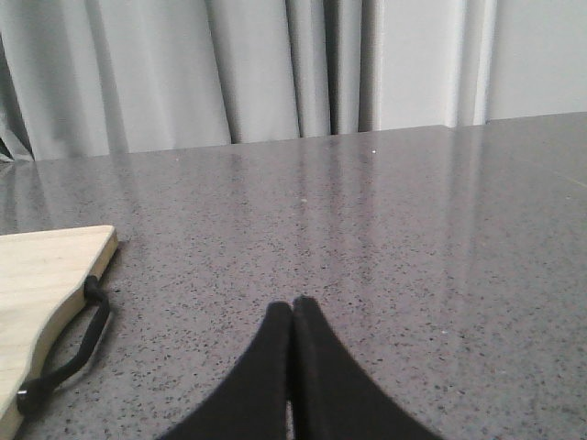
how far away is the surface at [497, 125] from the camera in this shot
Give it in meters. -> Close to 0.721 meters.
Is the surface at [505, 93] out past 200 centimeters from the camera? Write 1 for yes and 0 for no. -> 0
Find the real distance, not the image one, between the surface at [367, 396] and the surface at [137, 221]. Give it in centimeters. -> Best guess: 40.1 centimeters.
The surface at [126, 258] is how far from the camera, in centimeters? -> Roughly 36.4 centimeters.
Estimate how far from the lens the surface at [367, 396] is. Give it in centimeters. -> Around 7.3 centimeters.
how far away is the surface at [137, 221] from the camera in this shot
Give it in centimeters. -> The surface at [137, 221] sits about 43.7 centimeters away.
